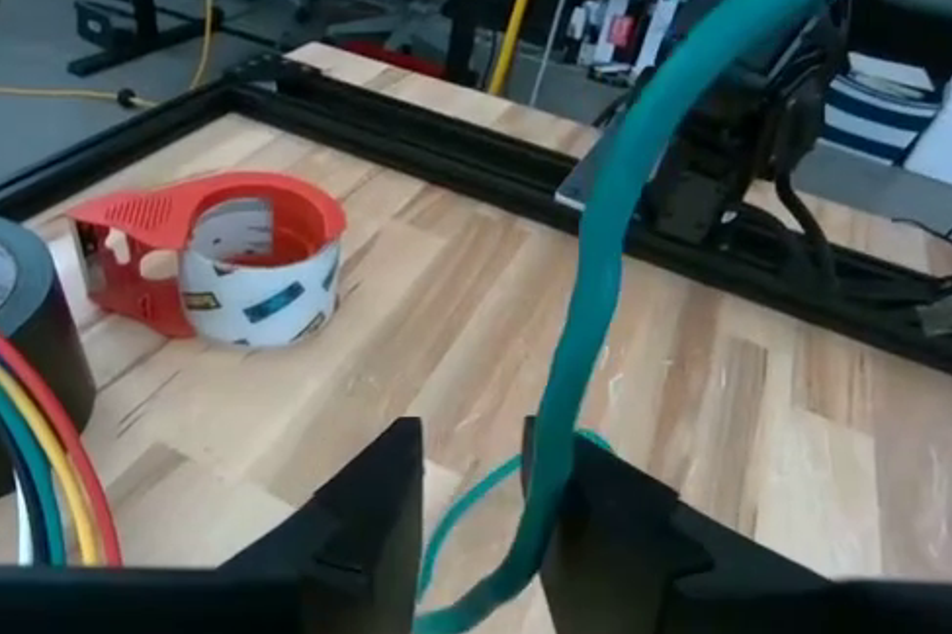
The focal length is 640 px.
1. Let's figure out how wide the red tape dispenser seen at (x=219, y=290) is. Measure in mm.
Probably around 83 millimetres.
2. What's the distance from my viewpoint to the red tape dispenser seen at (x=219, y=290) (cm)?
Somewhere near 30.3 centimetres.
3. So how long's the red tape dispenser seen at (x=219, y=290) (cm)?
Estimated 13.2 centimetres.
